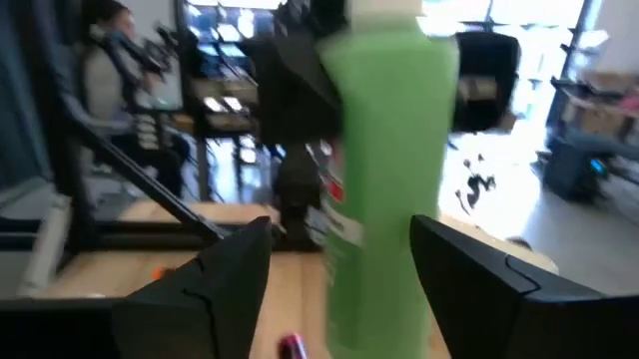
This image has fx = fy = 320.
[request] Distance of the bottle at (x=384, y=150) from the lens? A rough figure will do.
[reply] Roughly 11 cm
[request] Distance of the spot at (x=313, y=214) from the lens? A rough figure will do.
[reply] Roughly 58 cm
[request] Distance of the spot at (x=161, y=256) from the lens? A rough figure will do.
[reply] Roughly 56 cm
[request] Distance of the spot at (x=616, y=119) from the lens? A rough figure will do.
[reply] Roughly 285 cm
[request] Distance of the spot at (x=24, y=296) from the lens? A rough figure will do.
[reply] Roughly 45 cm
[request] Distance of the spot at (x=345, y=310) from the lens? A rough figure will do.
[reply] Roughly 13 cm
